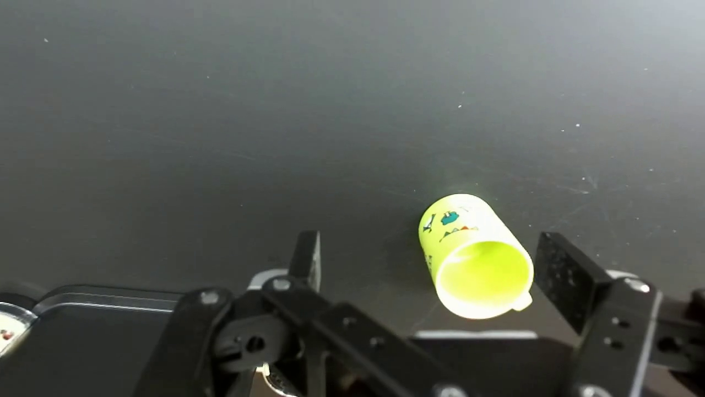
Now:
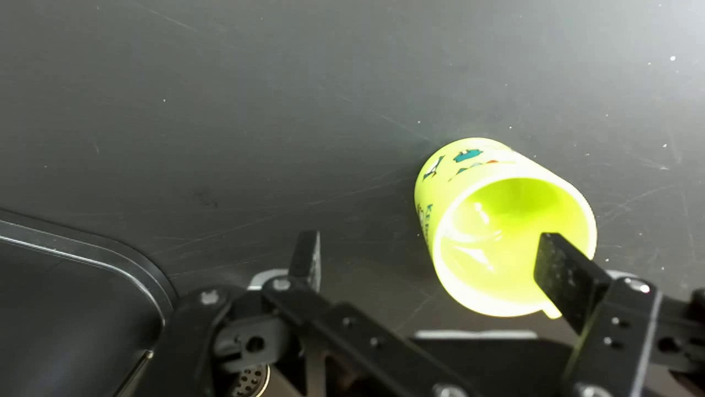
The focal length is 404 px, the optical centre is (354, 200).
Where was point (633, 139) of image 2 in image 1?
[561, 178]
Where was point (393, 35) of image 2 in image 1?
[389, 141]
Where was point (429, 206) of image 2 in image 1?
[430, 256]
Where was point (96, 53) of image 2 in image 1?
[193, 183]
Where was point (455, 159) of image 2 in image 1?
[442, 220]
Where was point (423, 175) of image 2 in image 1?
[422, 227]
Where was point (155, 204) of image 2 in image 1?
[243, 269]
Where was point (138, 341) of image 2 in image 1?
hidden
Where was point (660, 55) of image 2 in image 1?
[569, 125]
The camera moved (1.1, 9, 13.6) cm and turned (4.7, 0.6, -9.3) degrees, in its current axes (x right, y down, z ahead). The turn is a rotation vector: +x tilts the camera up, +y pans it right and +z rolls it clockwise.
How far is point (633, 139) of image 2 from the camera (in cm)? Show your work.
Same point in image 1: (561, 178)
Lens distortion: small
Without the rotation = (561, 178) rotated by (-4.7, -0.6, 9.3) degrees = (554, 244)
Shift in y = 244 − 139 = 105 px
Pixels from centre = 244 − 200 = 44 px
Depth = (focal length × move down − pixels from centre × move ahead) / shift = (404 × 9 − 44 × 13.6) / 105 = (3636 − 598.4) / 105 = 3037.6 / 105 = 28.9 cm
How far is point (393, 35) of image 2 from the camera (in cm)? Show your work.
Same point in image 1: (389, 141)
Lens distortion: small
Without the rotation = (389, 141) rotated by (-4.7, -0.6, 9.3) degrees = (391, 180)
Shift in y = 180 − 35 = 145 px
Pixels from centre = 180 − 200 = -20 px
Depth = (focal length × move down − pixels from centre × move ahead) / shift = (404 × 9 − (-20) × 13.6) / 145 = (3636 − (-272)) / 145 = 3908 / 145 = 27.0 cm
